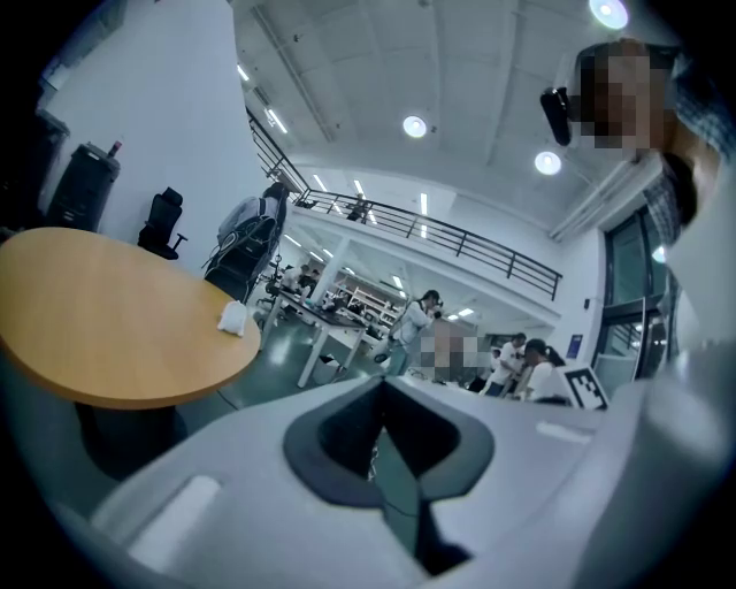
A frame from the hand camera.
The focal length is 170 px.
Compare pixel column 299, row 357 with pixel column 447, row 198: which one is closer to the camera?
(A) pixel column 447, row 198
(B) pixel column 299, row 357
(B)

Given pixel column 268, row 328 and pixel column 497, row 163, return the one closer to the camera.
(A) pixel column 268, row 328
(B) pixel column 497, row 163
(A)

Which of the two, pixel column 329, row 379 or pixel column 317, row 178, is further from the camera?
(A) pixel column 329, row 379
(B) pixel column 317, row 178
(B)

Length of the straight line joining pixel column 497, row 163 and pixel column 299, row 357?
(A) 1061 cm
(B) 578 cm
(B)

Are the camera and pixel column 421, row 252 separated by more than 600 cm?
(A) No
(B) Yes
(A)

